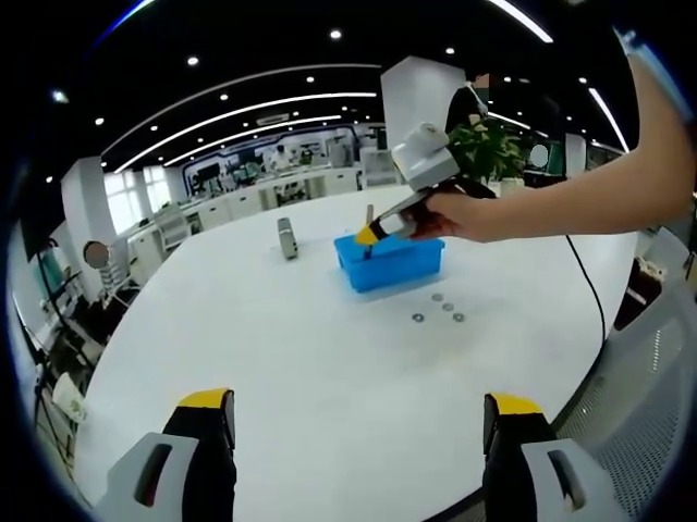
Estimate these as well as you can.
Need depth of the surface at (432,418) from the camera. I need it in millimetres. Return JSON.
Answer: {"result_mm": 176}
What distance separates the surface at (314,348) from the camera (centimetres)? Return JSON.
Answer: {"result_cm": 26.7}
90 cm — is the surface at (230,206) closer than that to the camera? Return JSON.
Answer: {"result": false}
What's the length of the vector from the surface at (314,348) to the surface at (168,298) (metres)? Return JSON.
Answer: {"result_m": 0.429}
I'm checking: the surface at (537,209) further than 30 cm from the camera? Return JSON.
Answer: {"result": false}
